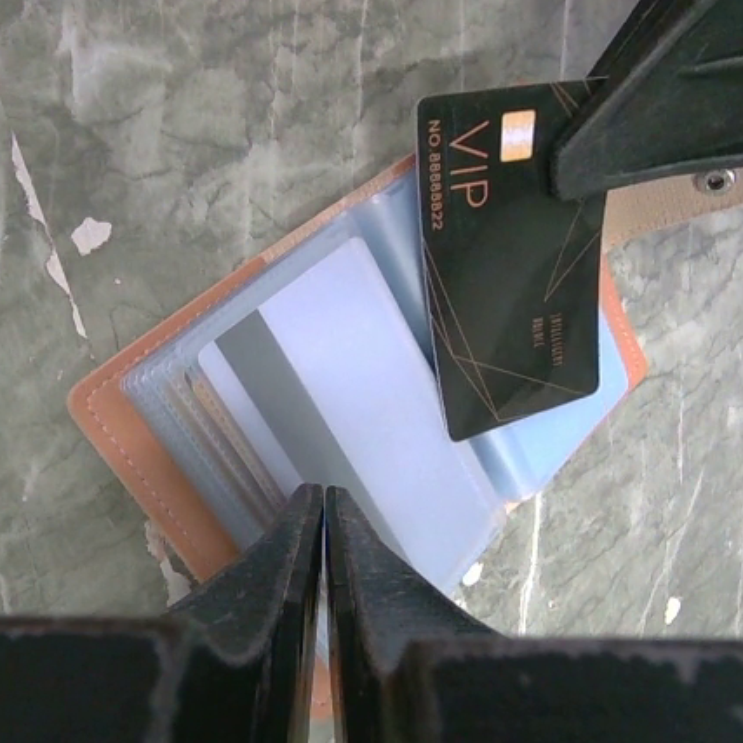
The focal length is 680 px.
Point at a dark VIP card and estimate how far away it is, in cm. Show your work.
Pixel: (512, 251)
Edge pixels: (499, 89), (534, 412)
Size in the image = √((534 − 499)² + (412 − 89)²) = 325 px
Actual size ≈ 8.5 cm
Distance from the camera = focal length × actual size ÷ size in the image = 680 × 8.5 ÷ 325 = 17.8 cm
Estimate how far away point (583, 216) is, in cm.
17.9
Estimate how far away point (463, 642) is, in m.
0.033
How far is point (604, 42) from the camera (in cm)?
22.3
